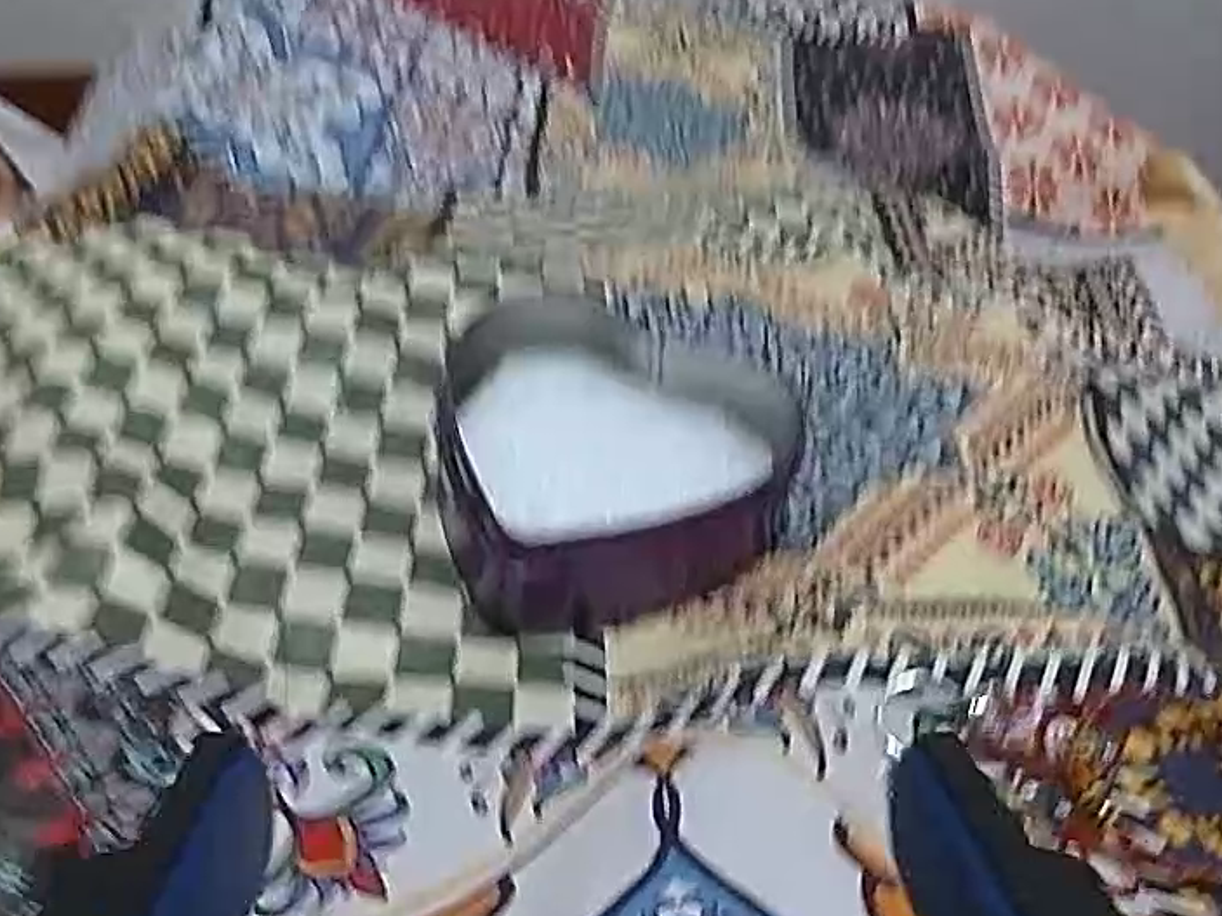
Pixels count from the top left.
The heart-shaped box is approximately 9 cm in width.
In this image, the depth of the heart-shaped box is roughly 26 cm.
